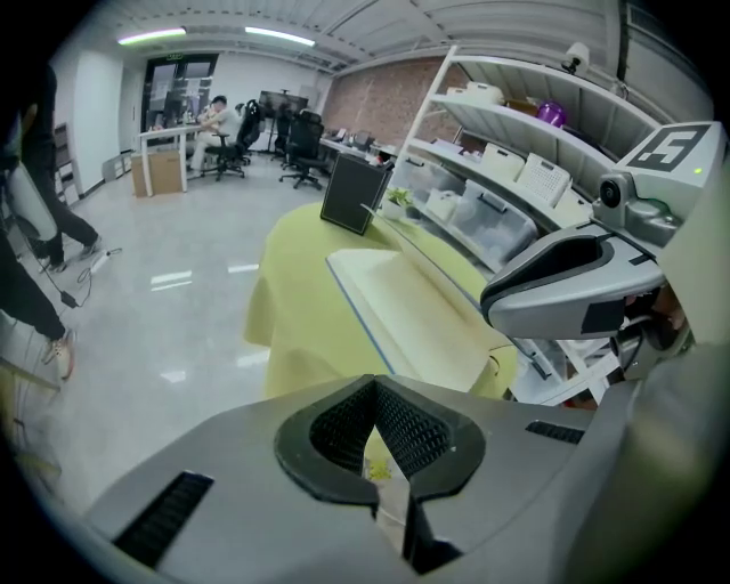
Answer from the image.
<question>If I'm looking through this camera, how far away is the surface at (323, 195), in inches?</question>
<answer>92.2 inches</answer>
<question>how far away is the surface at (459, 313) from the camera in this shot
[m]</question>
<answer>0.247 meters</answer>
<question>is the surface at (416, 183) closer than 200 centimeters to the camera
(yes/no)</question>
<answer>Yes</answer>
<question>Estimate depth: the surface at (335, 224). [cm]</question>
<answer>30.1 centimeters</answer>
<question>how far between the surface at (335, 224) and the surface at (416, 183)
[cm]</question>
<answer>124.1 centimeters</answer>
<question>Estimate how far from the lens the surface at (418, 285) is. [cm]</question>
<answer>25.5 centimeters</answer>
